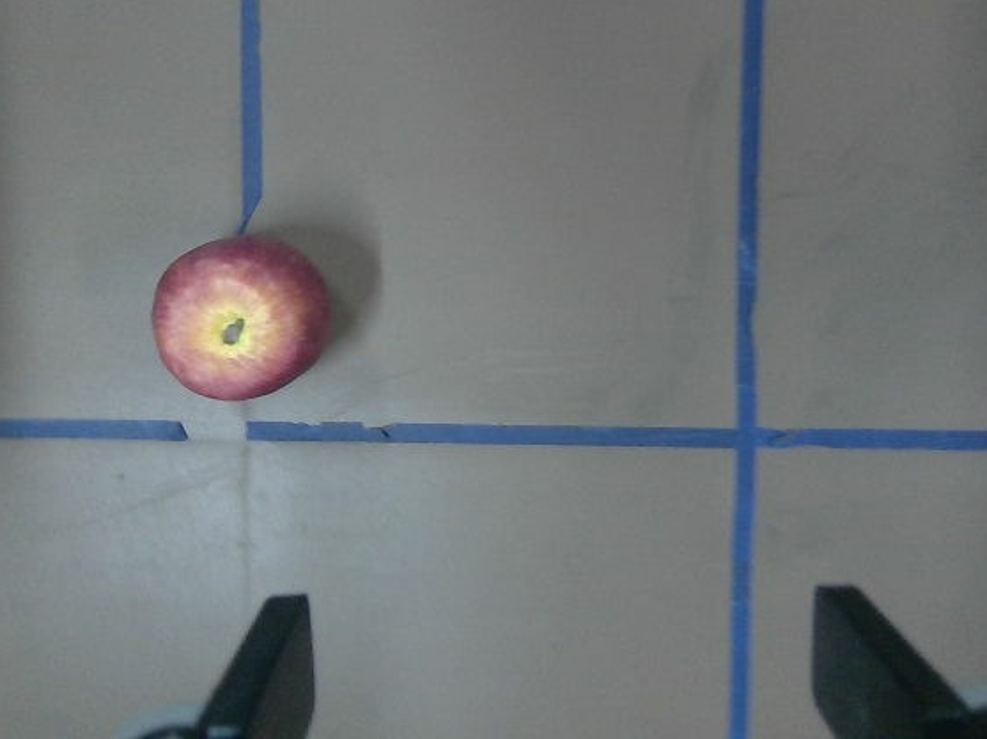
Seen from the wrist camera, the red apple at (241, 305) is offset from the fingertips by 12.4 centimetres left.
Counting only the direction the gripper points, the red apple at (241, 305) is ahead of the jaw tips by 20.0 centimetres.
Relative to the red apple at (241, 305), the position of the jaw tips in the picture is lower.
